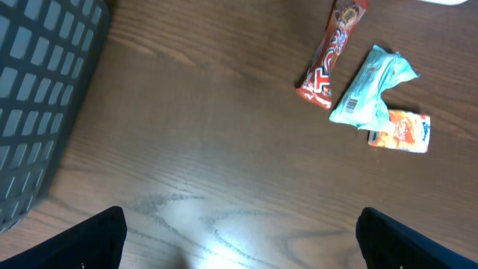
1. Say whether the grey basket at <54, 30> is less than 50 cm from the pincer tips.
yes
